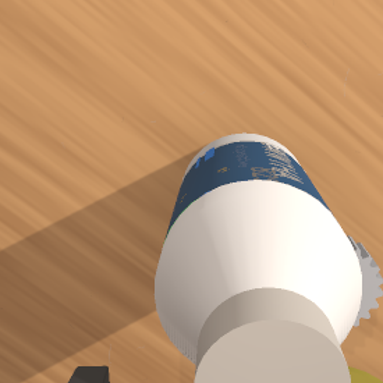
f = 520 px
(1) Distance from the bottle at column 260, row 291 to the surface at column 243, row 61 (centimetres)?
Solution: 12.7
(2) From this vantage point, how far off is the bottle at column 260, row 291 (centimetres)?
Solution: 10.5
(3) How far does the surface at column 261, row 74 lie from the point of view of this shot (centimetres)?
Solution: 20.9
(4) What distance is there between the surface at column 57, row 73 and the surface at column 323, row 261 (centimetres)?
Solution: 14.3
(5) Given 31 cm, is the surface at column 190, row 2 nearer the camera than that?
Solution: Yes
